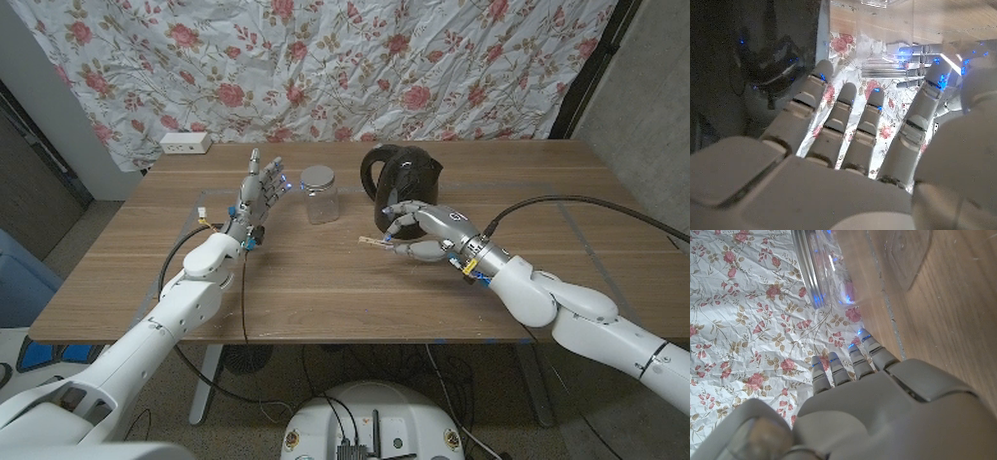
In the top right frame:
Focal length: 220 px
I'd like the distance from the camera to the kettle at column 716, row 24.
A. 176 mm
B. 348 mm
A
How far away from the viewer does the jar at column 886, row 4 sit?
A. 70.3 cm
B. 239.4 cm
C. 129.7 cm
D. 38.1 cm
D
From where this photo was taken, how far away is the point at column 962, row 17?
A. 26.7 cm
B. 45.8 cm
B
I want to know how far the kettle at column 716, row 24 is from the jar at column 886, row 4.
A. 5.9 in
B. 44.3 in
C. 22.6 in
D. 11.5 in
D
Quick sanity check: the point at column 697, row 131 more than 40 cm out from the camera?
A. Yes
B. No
B
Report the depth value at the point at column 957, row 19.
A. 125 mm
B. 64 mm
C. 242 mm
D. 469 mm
D
